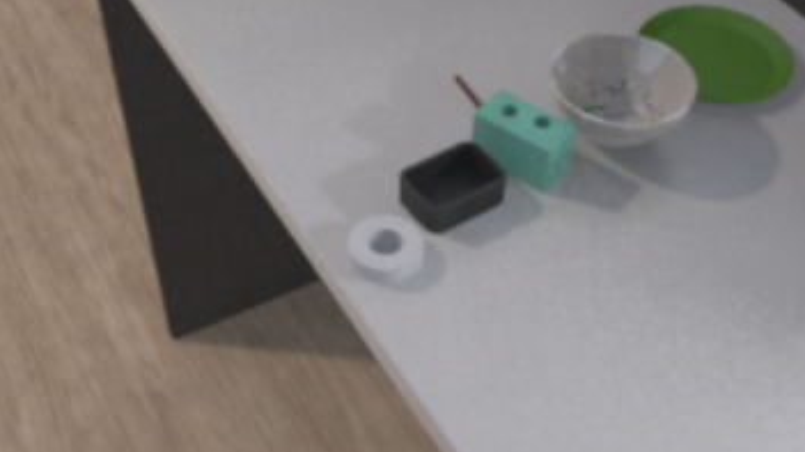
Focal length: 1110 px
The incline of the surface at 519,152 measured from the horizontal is 89°.
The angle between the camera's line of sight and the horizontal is 47°.
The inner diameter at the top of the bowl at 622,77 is 5 in.
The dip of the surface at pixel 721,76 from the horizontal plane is 0°.
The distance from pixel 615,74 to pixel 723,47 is 6 in.
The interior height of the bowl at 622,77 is 2 in.
